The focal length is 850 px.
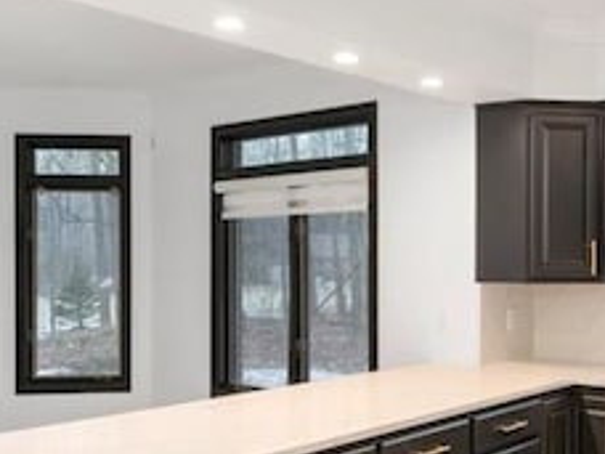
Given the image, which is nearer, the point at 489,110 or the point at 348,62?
the point at 348,62

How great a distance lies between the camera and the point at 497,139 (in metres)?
4.26

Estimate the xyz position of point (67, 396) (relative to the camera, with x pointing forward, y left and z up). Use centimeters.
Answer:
(640, 164, -124)

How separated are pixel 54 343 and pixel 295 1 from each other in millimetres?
4200

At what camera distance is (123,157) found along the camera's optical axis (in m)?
6.52

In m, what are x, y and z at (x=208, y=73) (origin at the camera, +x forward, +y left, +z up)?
(5.88, 0.58, 0.99)

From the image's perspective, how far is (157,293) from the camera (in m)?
6.37

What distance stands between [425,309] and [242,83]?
2.15m

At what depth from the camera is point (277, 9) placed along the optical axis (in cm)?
295

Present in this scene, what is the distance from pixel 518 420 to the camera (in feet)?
11.4

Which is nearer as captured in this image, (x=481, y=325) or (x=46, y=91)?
(x=481, y=325)

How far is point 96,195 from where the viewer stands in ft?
21.5

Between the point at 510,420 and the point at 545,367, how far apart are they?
891mm

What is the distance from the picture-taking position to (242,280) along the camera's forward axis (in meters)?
5.88

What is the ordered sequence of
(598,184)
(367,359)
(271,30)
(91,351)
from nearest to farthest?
1. (271,30)
2. (598,184)
3. (367,359)
4. (91,351)

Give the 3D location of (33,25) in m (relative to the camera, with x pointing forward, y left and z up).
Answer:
(4.81, 1.35, 1.02)

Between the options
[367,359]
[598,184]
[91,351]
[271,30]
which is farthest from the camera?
[91,351]

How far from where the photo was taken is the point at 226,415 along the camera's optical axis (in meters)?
3.06

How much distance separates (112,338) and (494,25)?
381 cm

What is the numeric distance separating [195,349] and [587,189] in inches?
120

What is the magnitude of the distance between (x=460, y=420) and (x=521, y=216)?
1.32m

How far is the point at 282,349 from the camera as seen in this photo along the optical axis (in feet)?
18.3

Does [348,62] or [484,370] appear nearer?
[348,62]
